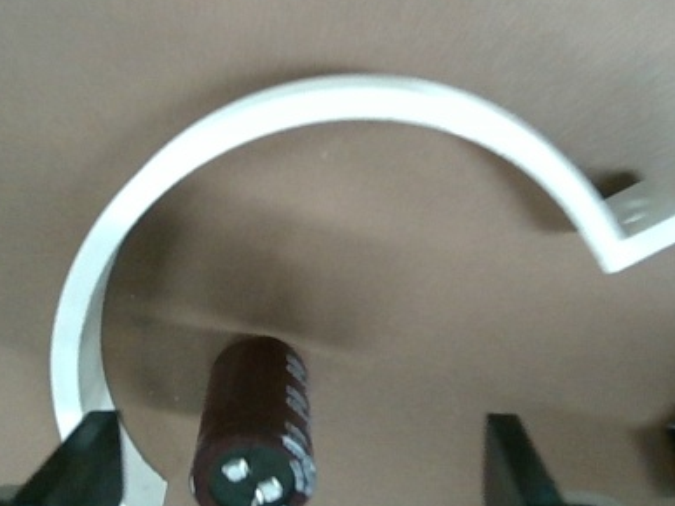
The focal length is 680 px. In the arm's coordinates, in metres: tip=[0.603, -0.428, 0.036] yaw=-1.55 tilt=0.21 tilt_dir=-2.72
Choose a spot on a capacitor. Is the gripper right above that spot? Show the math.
Capacitor: at (255, 433)
Where the gripper would land: (303, 460)
Error right in the picture ~ -0.011 m
Error up in the picture ~ 0.012 m
Picture right, in the arm's axes = (cos(yaw), sin(yaw)) = (cos(-1.55), sin(-1.55)) = (0.021, -1.000)
Picture up, in the arm's axes = (-sin(yaw), cos(yaw)) = (1.000, 0.021)
Move = error right * picture right + error up * picture up = -0.011 * (0.021, -1.000) + 0.012 * (1.000, 0.021) = (0.012, 0.011) m
Target = tip + move = (0.603, -0.428) + (0.012, 0.011) = (0.615, -0.417) m
Distance to move = sqrt(0.012**2 + 0.011**2) = 0.016 m
Lined up (within 0.02 m)? 0.016 < 0.02, so yes
